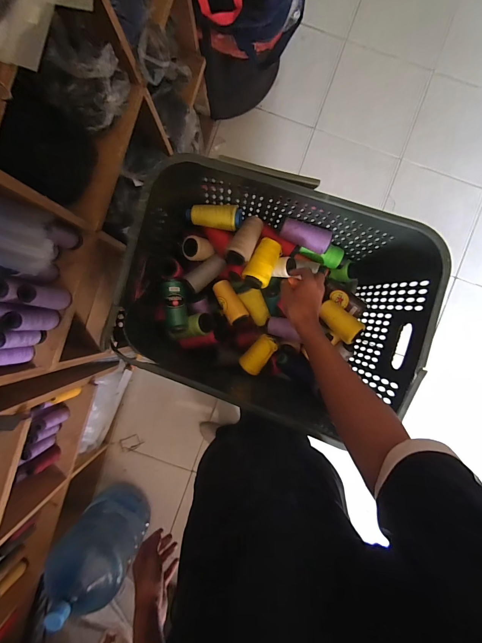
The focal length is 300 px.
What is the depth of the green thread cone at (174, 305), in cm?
65.0
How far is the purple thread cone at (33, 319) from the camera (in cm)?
59.6
